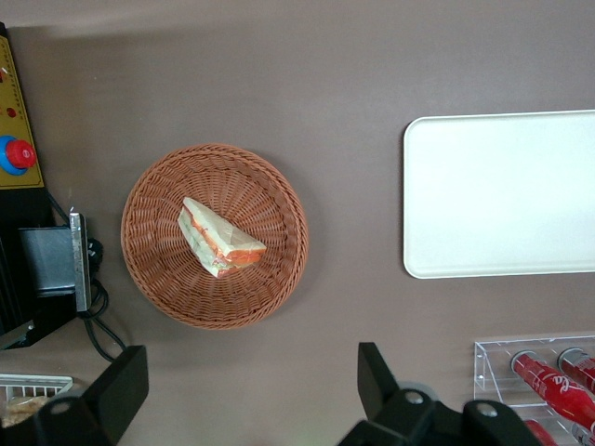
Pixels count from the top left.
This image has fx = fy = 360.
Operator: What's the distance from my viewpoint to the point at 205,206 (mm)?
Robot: 572 mm
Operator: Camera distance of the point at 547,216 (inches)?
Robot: 23.5 in
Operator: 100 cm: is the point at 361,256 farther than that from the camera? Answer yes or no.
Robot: No
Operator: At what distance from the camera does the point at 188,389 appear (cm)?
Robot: 66.2 cm
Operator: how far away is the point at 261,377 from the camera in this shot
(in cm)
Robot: 65.6 cm
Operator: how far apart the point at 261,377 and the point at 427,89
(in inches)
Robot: 22.4 in
